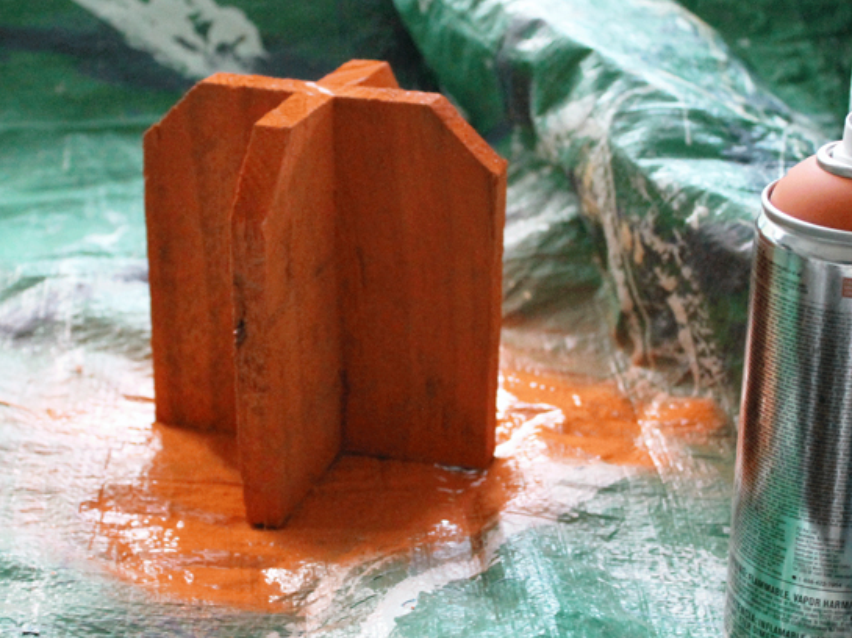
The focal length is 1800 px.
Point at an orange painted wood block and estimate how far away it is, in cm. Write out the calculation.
Location: (324, 277)
Edges: (293, 83), (355, 452)
Apparent size = √((355 - 293)² + (452 - 83)²) = 374 px
Real size ≈ 15.6 cm
Depth = focal length × real size / apparent size = 1800 × 15.6 / 374 = 75.1 cm
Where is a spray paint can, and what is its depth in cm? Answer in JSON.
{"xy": [843, 408], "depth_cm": 58.3}
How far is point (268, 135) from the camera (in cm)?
68.9
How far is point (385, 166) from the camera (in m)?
0.74
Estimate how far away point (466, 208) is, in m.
0.74
